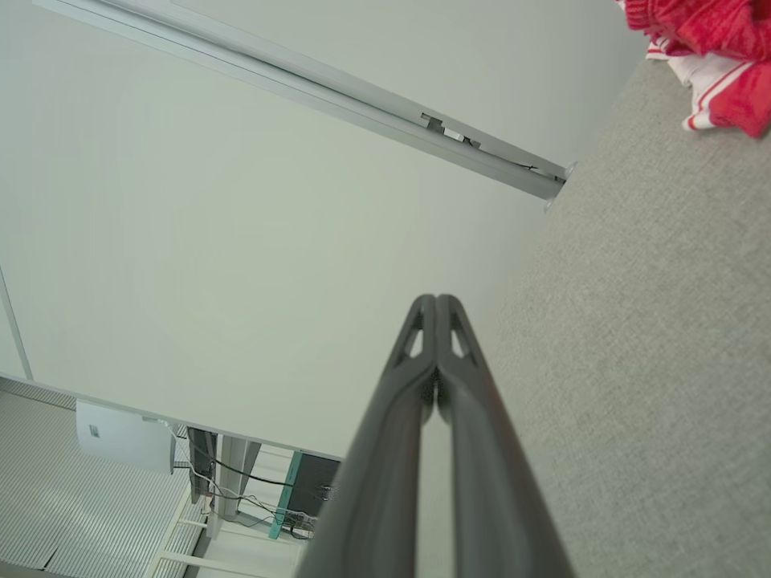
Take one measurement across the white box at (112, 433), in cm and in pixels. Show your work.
Real size ≈ 27.1 cm
Edges: (77, 425), (175, 450)
Apparent size = √((175 - 77)² + (450 - 425)²) = 101 px
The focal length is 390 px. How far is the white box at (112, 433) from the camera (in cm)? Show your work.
Depth = focal length × real size / apparent size = 390 × 27.1 / 101 = 104.6 cm
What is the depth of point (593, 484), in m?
0.210
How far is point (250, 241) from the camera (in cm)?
75.8
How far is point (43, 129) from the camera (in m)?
0.630
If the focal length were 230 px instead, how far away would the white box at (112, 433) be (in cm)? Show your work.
Depth = focal length × real size / apparent size = 230 × 27.1 / 101 = 61.7 cm
